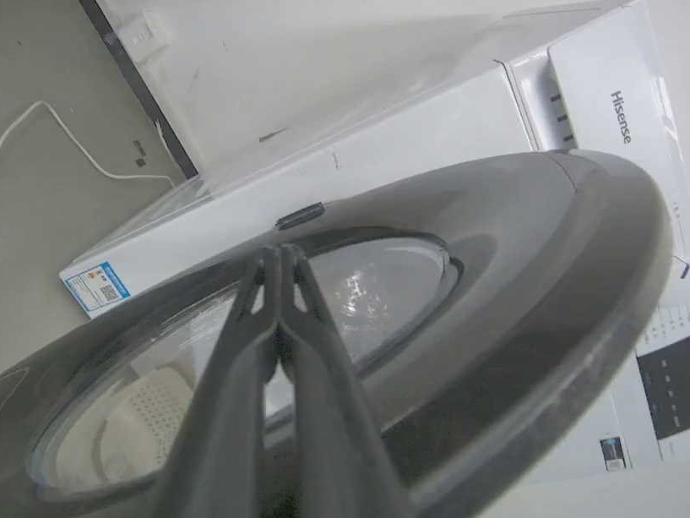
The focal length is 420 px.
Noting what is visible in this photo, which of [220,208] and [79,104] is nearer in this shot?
[220,208]

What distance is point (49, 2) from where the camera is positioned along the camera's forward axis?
830 millimetres

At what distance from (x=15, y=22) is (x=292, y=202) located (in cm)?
76.5

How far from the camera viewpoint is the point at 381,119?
1.678ft

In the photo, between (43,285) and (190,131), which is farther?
(190,131)

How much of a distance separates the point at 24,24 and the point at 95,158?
0.323 meters

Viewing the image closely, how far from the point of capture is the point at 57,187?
716 millimetres

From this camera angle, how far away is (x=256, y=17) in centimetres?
94.7

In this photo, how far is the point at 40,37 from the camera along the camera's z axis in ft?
2.546

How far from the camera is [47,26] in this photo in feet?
2.635

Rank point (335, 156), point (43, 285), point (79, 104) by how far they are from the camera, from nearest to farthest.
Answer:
point (335, 156), point (43, 285), point (79, 104)

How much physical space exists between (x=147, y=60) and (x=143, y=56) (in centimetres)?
1.6

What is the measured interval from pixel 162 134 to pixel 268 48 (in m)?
0.377

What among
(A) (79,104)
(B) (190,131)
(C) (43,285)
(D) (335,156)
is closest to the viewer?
(D) (335,156)

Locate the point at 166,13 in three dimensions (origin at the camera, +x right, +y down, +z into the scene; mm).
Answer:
(-455, -633, 968)

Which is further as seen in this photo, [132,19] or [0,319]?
[132,19]

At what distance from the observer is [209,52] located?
996 millimetres

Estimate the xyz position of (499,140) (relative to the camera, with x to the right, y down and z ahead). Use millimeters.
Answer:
(177, -137, 498)

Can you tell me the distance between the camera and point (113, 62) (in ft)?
3.198

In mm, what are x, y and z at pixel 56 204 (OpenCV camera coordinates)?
(-542, -101, 702)

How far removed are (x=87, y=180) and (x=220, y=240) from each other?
0.438 meters

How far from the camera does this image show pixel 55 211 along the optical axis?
69.7 cm
